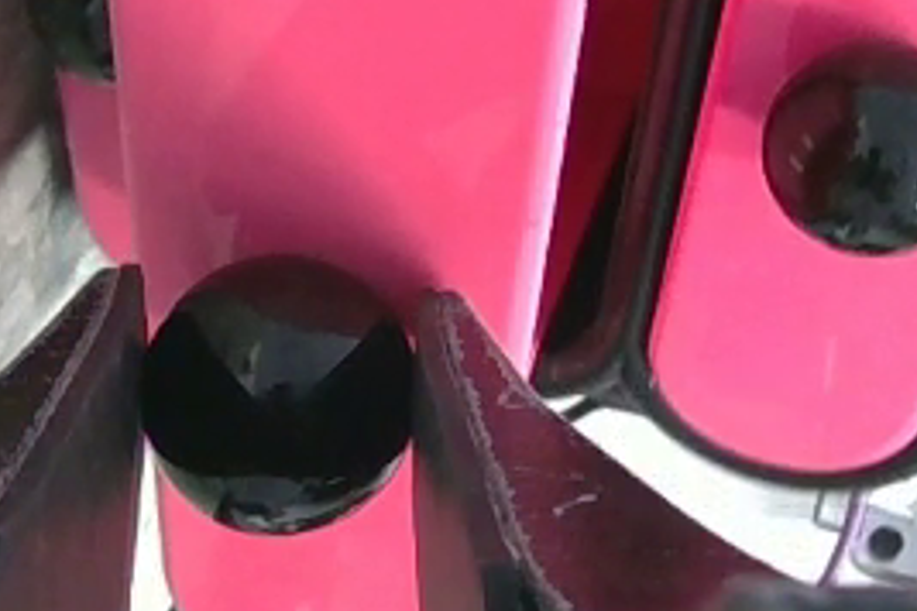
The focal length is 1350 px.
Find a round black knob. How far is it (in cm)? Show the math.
Location: (874, 139)
Edges: (875, 46), (875, 252)
Size in pixels = 252 − 46 = 206 px
Real size ≈ 3.0 cm
Distance from the camera = focal length × real size ÷ size in pixels = 1350 × 3.0 ÷ 206 = 19.7 cm
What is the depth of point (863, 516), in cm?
100.3
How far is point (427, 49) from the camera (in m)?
0.136
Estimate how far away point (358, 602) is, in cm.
18.4
